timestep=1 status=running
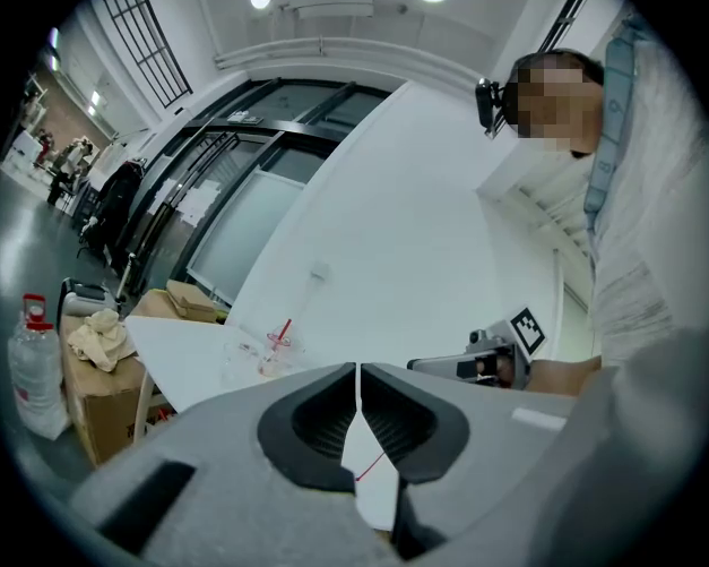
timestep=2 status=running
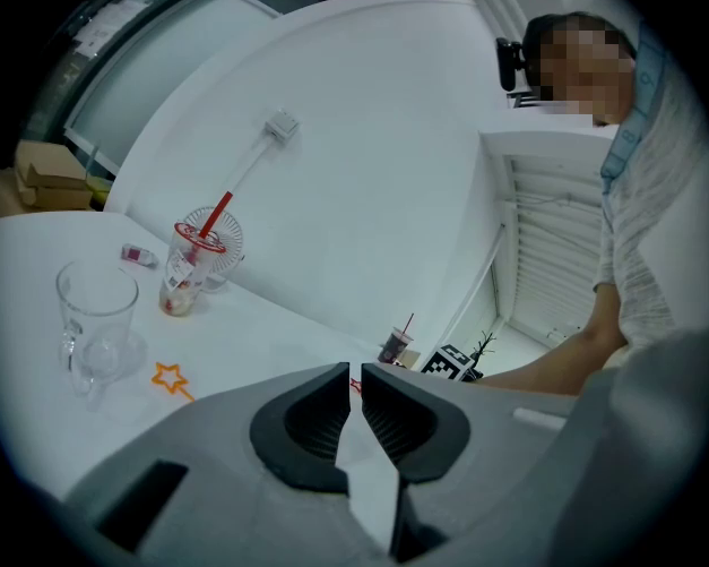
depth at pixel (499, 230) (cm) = 150.6
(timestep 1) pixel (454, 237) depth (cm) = 101.7
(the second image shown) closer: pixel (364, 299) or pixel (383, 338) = pixel (364, 299)
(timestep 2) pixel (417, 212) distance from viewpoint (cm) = 80.9
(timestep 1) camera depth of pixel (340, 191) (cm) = 105.0
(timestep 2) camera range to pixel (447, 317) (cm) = 146.1
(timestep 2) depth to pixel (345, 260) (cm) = 71.0
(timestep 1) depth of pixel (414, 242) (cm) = 99.8
